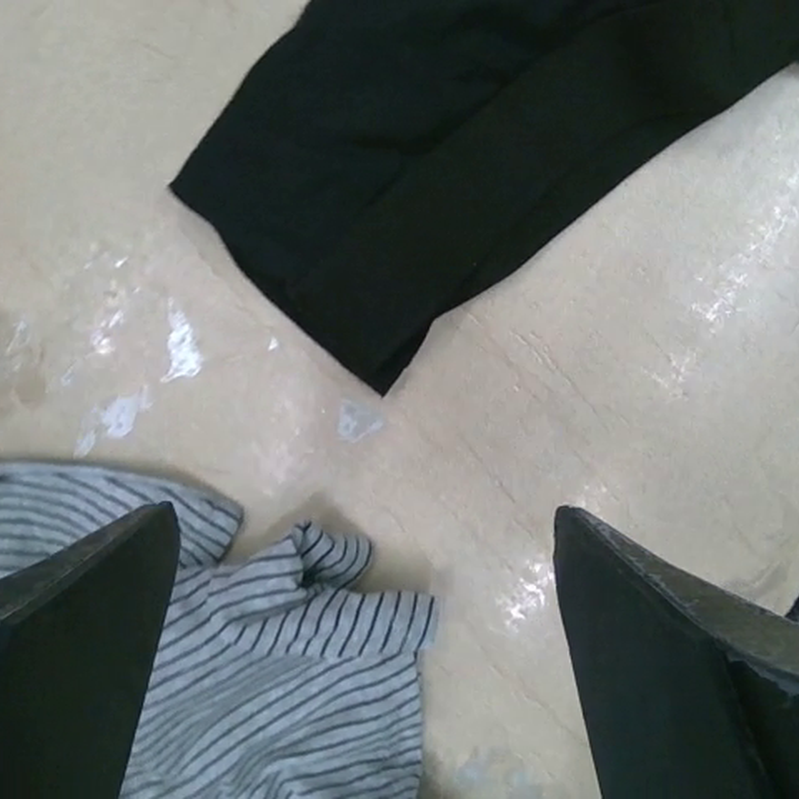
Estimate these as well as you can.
left or right to line up w/ the cloth near 283,706? -> left
